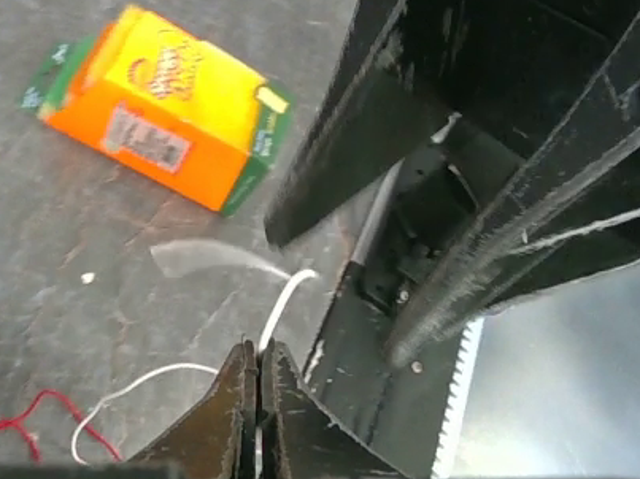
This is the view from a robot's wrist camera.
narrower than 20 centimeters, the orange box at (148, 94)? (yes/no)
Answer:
Yes.
